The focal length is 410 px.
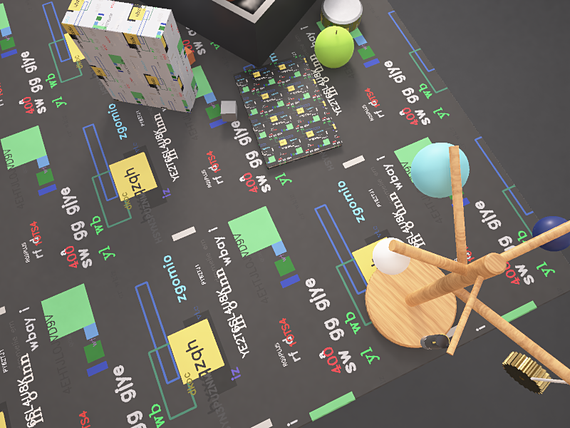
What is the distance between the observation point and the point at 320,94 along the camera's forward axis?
0.799 m

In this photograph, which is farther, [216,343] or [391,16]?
[391,16]

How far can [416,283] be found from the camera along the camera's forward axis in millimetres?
673

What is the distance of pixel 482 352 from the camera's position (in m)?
1.309

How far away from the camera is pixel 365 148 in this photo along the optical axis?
77.1 cm

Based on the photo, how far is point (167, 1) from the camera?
0.830 meters

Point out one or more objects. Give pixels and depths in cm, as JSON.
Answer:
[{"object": "ball", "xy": [389, 258], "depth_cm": 42.2}, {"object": "block", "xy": [229, 110], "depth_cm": 76.8}, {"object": "book", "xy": [286, 111], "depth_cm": 78.7}, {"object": "gear", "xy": [526, 372], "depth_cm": 51.1}]

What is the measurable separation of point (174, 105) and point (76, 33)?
19.9cm

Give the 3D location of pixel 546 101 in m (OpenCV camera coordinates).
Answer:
(1.035, -0.444, 1.610)

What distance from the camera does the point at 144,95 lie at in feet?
2.525

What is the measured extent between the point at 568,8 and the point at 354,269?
1821mm

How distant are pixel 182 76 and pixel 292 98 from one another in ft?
0.690

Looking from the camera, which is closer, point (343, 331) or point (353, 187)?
point (343, 331)

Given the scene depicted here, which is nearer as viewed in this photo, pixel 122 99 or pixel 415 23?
pixel 122 99

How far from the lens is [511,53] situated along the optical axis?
5.535 feet

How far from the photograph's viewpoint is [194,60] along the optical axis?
2.740 feet

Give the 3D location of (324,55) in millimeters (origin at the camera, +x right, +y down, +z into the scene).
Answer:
(76, -303, 783)

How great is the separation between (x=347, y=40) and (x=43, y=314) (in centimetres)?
72.3
